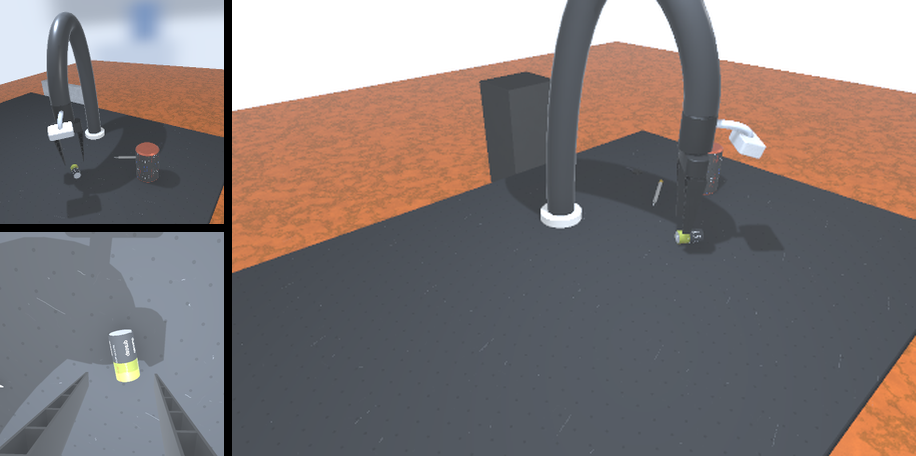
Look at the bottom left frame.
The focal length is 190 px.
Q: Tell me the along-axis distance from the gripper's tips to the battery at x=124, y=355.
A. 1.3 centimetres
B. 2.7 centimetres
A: A.
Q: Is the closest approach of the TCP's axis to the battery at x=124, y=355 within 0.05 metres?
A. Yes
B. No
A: A.
